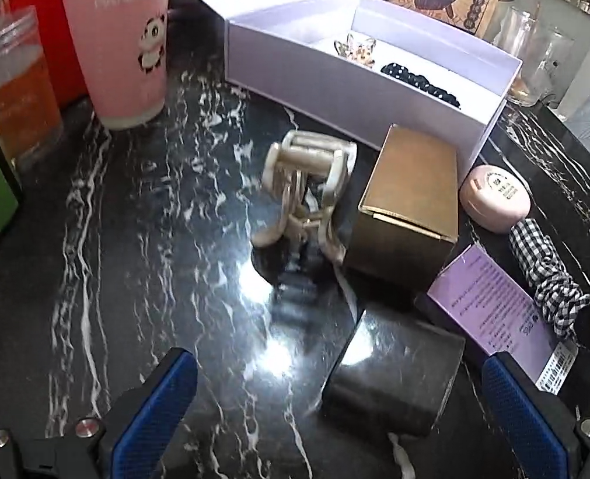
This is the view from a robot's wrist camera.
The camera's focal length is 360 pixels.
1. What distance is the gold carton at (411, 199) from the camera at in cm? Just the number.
15.3
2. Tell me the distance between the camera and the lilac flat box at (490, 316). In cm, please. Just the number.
15.5
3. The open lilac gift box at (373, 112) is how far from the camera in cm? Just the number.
23.4
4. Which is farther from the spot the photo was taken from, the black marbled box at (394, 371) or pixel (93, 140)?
pixel (93, 140)
